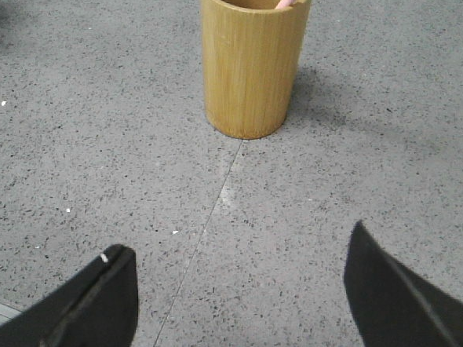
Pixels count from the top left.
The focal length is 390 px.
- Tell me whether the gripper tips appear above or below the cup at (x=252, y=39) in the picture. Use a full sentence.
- The gripper tips appear below the cup at (x=252, y=39) in the picture.
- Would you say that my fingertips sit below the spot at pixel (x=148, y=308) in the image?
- No.
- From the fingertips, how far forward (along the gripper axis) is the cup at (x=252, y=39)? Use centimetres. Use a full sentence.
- Only counting the approach direction, the cup at (x=252, y=39) is forward of the fingertip plane by 18.3 centimetres.
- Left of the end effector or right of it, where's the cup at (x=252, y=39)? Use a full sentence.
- To grasp the cup at (x=252, y=39), the jaws have to slide right.
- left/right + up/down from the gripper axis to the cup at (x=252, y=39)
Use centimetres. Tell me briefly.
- Go 1.0 centimetres to the right and 5.7 centimetres up.
